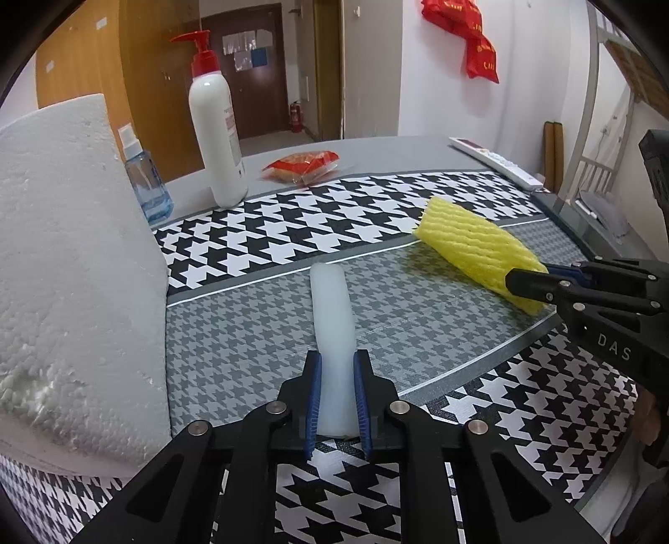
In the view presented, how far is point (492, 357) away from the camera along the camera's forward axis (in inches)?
5.09

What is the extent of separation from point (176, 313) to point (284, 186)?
184 mm

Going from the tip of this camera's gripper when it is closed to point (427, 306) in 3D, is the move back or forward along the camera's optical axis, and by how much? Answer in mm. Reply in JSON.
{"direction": "forward", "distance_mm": 26}

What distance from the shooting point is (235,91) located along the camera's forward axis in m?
2.408

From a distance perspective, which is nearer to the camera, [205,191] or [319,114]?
[205,191]

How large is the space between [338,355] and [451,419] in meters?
0.068

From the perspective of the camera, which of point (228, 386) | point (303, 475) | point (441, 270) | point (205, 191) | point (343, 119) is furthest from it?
point (343, 119)

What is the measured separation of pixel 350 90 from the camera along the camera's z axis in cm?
138.9

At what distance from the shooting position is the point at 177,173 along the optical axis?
4.389 feet

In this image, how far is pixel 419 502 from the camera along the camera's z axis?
0.133ft

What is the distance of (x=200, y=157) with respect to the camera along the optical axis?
75.61 inches

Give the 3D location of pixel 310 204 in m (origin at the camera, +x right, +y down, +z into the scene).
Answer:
(-0.025, -0.084, 0.239)

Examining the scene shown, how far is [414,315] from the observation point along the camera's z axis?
0.499 ft

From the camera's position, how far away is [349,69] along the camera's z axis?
4.159 feet

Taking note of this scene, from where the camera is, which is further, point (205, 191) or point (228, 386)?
point (205, 191)

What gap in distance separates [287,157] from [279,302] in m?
0.208

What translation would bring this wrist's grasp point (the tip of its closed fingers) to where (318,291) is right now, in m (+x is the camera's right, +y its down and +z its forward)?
(-0.011, -0.035, 0.028)

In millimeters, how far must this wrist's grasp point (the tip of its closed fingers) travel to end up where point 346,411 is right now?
30

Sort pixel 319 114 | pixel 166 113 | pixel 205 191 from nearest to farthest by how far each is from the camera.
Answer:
pixel 205 191, pixel 166 113, pixel 319 114

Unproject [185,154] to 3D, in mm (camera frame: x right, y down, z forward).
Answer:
(-1149, -1043, 1513)

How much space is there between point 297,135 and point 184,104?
166.1cm

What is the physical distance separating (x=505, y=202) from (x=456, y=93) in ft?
4.062

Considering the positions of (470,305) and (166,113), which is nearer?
(470,305)

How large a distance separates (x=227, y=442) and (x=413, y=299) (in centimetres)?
13.3

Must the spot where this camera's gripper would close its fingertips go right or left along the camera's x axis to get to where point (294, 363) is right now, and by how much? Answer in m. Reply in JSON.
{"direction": "left", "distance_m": 0.022}

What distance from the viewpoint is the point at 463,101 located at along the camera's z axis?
3.232ft

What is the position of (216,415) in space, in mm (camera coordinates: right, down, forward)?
(-63, 65, 114)
